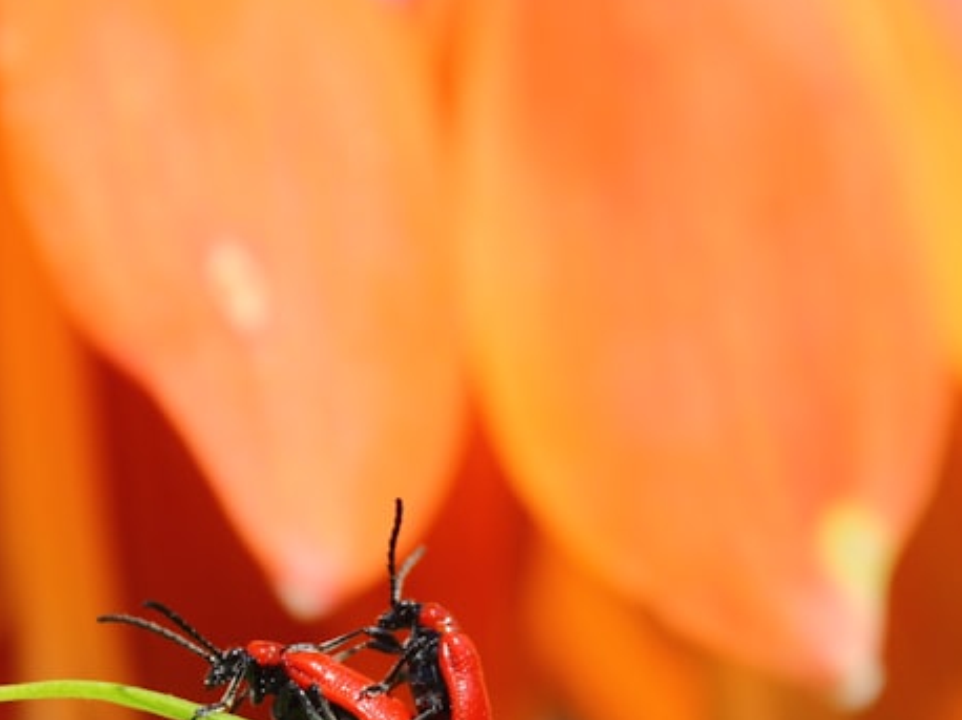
Input: Report the depth value at the mating beetle pair at x=353, y=700. Use centimetres. Roughly is fine.
Output: 10 centimetres
Input: Please report the distance between the lens and the red beetle at x=305, y=700. Use centimetres. Roughly is fine.
Output: 10 centimetres
